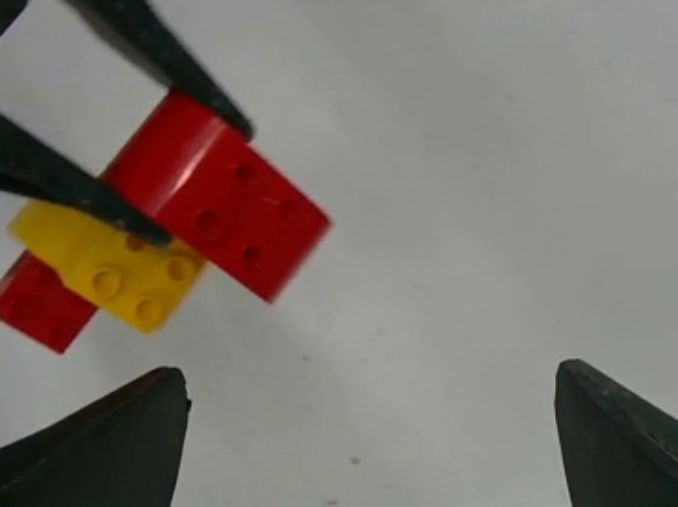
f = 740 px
Told to pick the object farther left in the photo, which should the robot choose: the yellow lego seen at [134, 279] or the red lego seen at [30, 299]?
(1) the red lego
(2) the yellow lego
1
If the red lego seen at [30, 299] were pushed to the right in the image, would it end up nearer the photo's centre?
(1) no
(2) yes
2
Suppose the yellow lego seen at [134, 279] gets flicked horizontally so it leaves the picture as soon as possible. Does it go left or right?
(1) left
(2) right
1
